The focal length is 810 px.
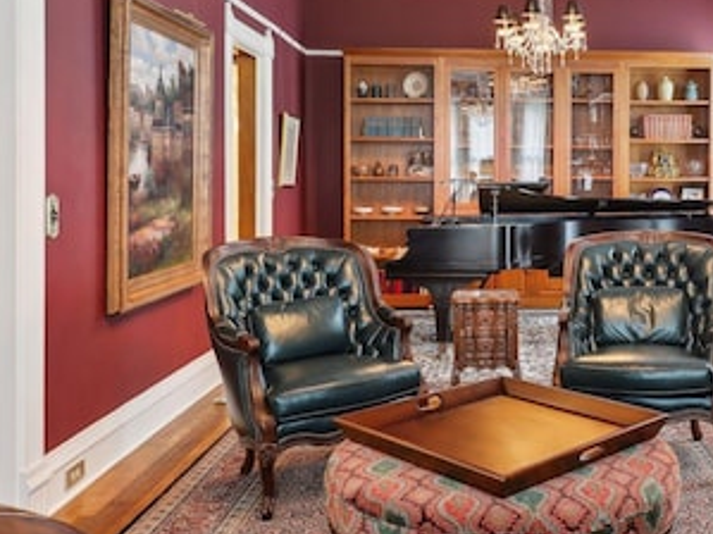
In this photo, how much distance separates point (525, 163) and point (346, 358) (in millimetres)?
4454

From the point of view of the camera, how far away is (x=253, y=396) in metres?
3.23

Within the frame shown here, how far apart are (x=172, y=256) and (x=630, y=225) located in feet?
9.67

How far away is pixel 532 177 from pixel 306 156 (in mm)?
2194

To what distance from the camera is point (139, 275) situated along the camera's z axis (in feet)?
13.0

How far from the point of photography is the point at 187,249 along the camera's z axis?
4.51 meters

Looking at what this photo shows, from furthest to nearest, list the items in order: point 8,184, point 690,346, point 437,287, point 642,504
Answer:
point 437,287
point 690,346
point 8,184
point 642,504

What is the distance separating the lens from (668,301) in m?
3.60

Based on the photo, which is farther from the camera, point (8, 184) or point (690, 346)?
point (690, 346)

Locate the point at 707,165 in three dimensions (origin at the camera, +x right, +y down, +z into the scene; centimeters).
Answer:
(337, -96, 727)

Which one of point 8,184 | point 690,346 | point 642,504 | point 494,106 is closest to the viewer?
point 642,504

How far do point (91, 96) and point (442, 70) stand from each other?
4455 mm

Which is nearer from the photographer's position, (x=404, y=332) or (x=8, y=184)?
(x=8, y=184)

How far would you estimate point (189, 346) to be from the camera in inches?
189

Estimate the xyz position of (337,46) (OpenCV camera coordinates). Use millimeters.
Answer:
(-173, -2149, 7849)

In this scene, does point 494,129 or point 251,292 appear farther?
point 494,129

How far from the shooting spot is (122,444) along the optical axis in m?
3.91

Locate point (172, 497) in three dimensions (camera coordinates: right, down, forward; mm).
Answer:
(-669, 865, 3386)

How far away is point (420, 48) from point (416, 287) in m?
2.85

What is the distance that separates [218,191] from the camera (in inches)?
209

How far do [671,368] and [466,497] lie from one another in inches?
57.6

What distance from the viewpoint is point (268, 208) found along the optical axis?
21.7ft

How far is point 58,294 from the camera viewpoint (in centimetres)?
333
